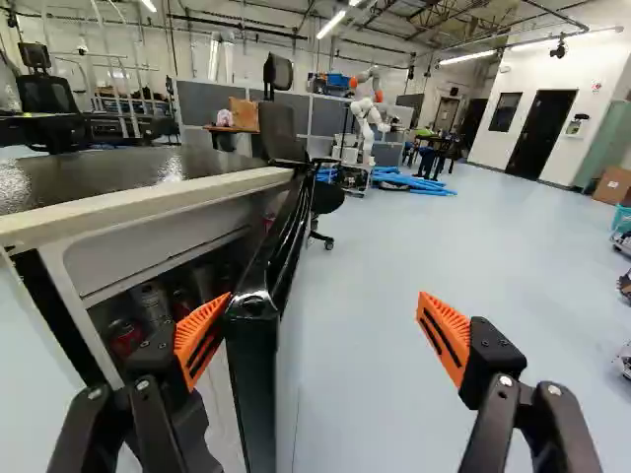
Would you say the fridge @ [149, 206] sits under 0.5 meters away from the camera? True or false? true
Give the 3D distance separating pixel [140, 248] and the red can @ [124, 338]. ~0.22 meters
How far does pixel [490, 72] lie from the point of view of this shot? Roughly 6.81 meters from the viewpoint.
